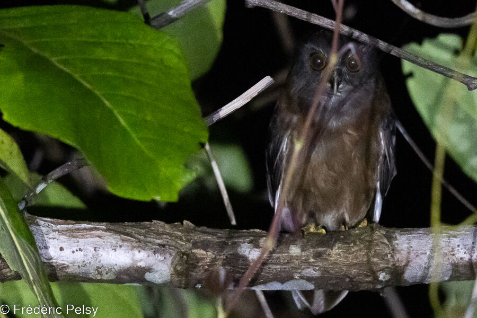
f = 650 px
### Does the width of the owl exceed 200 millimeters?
no

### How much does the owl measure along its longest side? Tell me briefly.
Measured end to end, the owl is approximately 200 millimeters.

